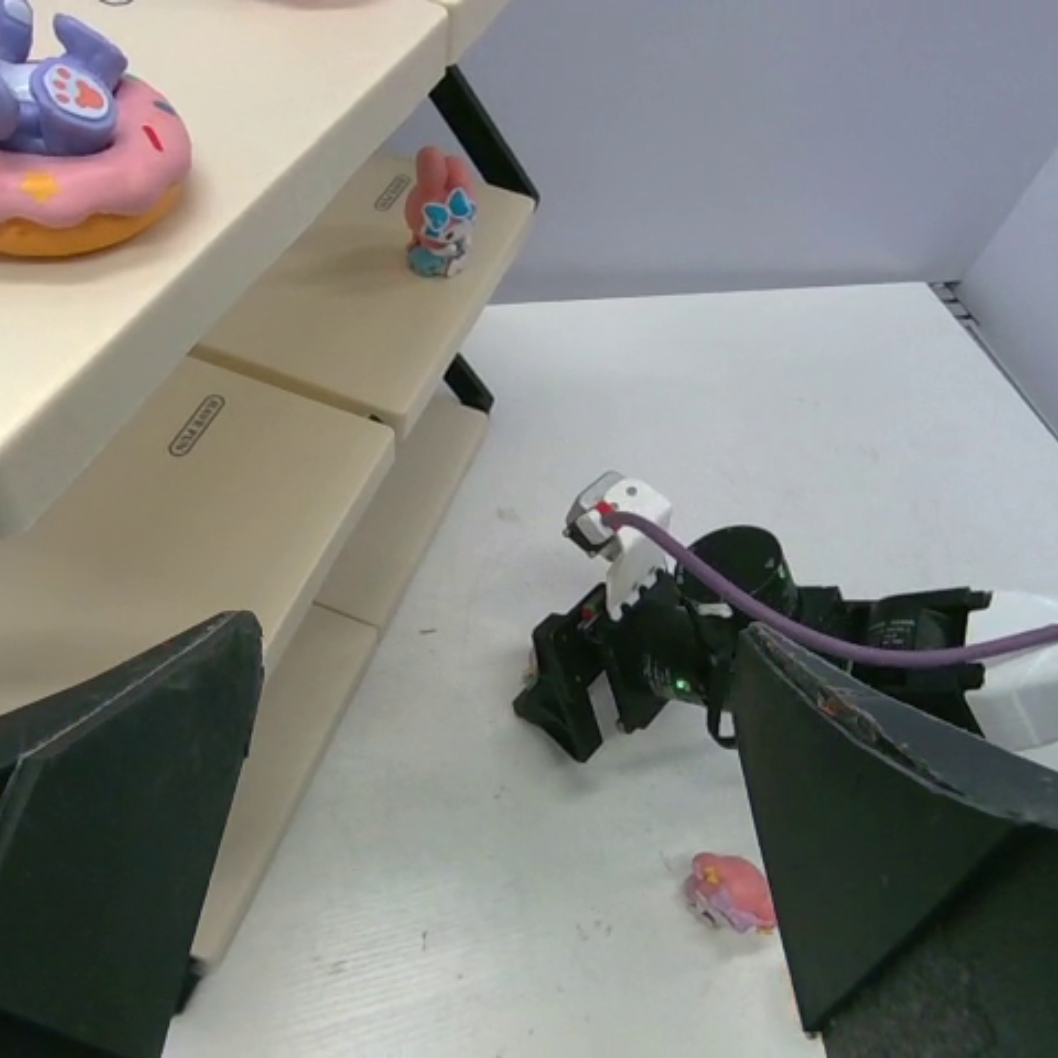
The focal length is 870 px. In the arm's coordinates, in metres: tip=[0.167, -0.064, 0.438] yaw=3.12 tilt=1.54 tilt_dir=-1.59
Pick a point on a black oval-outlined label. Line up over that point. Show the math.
Black oval-outlined label: pixel (210, 406)
Going straight down, the gripper lands at: (373, 1023)
Offset right in the picture ≈ -0.121 m
Offset up in the picture ≈ 0.234 m
Picture right, in the arm's axes = (cos(yaw), sin(yaw)) = (cos(3.12), sin(3.12)) = (-1.000, 0.022)
Picture up, in the arm's axes = (-sin(yaw), cos(yaw)) = (-0.022, -1.000)
Move = offset right × picture right + offset up × picture up = -0.121 × (-1.000, 0.022) + 0.234 × (-0.022, -1.000) = (0.116, -0.237) m
New position = tip + move = (0.167, -0.064) + (0.116, -0.237) = (0.283, -0.301) m
Distance to move = √(0.116² + (-0.237)²) = 0.264 m
Lined up before the move (within 0.02 m)? 0.264 ≥ 0.02, so no
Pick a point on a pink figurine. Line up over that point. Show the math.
Pink figurine: pixel (726, 887)
Going straight down, the gripper lands at: (373, 1023)
Offset right in the picture ≈ 0.196 m
Offset up in the picture ≈ 0.072 m
Picture right, in the arm's axes = (cos(yaw), sin(yaw)) = (cos(3.12), sin(3.12)) = (-1.000, 0.022)
Picture up, in the arm's axes = (-sin(yaw), cos(yaw)) = (-0.022, -1.000)
Move = offset right × picture right + offset up × picture up = 0.196 × (-1.000, 0.022) + 0.072 × (-0.022, -1.000) = (-0.198, -0.068) m
New position = tip + move = (0.167, -0.064) + (-0.198, -0.068) = (-0.031, -0.132) m
Distance to move = √((-0.198)² + (-0.068)²) = 0.209 m
Lined up before the move (within 0.02 m)? 0.209 ≥ 0.02, so no
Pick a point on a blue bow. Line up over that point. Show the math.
Blue bow: pixel (441, 214)
Going straight down, the gripper lands at: (373, 1023)
Offset right in the picture ≈ -0.020 m (measured in the arm's xy plane; from this camera angle, the point appears right of the landing spot)
Offset up in the picture ≈ 0.356 m
Picture right, in the arm's axes = (cos(yaw), sin(yaw)) = (cos(3.12), sin(3.12)) = (-1.000, 0.022)
Picture up, in the arm's axes = (-sin(yaw), cos(yaw)) = (-0.022, -1.000)
Move = offset right × picture right + offset up × picture up = -0.020 × (-1.000, 0.022) + 0.356 × (-0.022, -1.000) = (0.012, -0.356) m
New position = tip + move = (0.167, -0.064) + (0.012, -0.356) = (0.179, -0.420) m
Distance to move = √(0.012² + (-0.356)²) = 0.356 m
Lined up before the move (within 0.02 m)? 0.356 ≥ 0.02, so no
